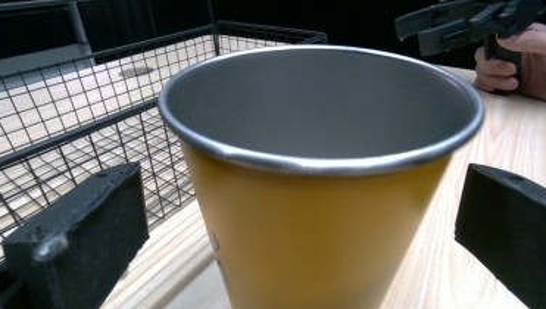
Can you tell if the spot at (183, 9) is more than 1000 mm away from the camera? True or false? true
Need the farther of the spot at (330, 286) and the spot at (289, 64) from the camera. the spot at (289, 64)
depth of the spot at (22, 152) roughly 126 mm
Work out how far the spot at (325, 139) is from the camera's viewpoint. roughly 134 mm
The spot at (396, 90): more than 200 mm from the lens or not? True or false? false
Say how far the spot at (289, 64) is from the spot at (330, 286). roughly 81 mm
Looking at this photo, what's the depth of the spot at (140, 64)? roughly 506 mm
How far apart, point to point, are the spot at (22, 152) and the spot at (140, 64)? roughly 422 mm
